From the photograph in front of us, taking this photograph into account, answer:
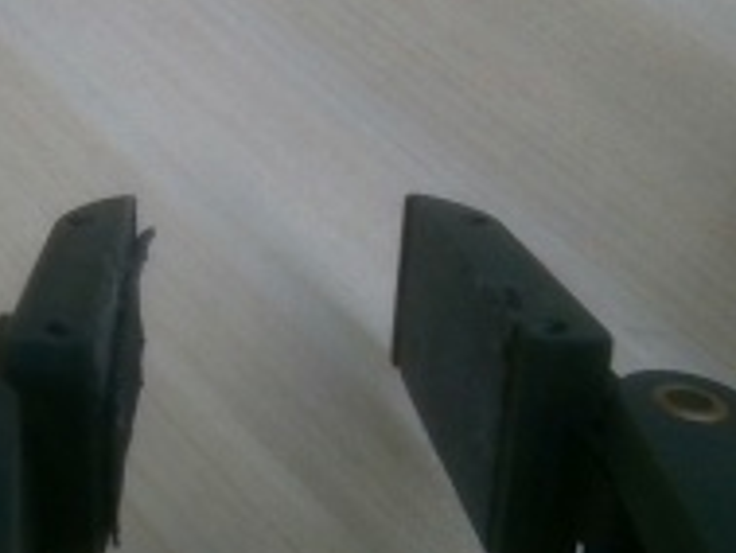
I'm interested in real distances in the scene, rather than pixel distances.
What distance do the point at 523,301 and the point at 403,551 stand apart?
56 millimetres

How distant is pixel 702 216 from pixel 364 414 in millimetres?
61

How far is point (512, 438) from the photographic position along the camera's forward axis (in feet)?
0.259

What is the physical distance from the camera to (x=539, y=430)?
79 millimetres

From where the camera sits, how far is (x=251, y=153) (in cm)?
13.8

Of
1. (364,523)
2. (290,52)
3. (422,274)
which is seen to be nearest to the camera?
(422,274)

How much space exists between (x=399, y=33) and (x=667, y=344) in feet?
0.212

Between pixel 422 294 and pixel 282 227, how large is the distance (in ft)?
0.138

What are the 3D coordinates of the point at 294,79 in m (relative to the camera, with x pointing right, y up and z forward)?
(-0.013, 0.034, 0.143)

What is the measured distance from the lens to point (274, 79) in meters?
0.142

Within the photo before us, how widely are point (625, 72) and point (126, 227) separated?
0.308 feet

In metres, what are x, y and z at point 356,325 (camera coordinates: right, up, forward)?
(-0.002, -0.007, 0.132)

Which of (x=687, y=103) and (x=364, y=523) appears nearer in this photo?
(x=364, y=523)

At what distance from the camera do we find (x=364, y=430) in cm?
12.8

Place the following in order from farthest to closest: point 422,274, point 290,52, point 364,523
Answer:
point 290,52
point 364,523
point 422,274

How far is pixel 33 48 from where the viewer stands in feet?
0.458

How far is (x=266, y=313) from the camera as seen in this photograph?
5.15 inches

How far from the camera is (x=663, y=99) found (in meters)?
0.148

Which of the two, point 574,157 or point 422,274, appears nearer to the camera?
point 422,274

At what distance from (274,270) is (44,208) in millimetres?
39

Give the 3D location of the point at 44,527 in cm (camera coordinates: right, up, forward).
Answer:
(-2.9, -2.3, 7.3)

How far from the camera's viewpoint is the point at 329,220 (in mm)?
136
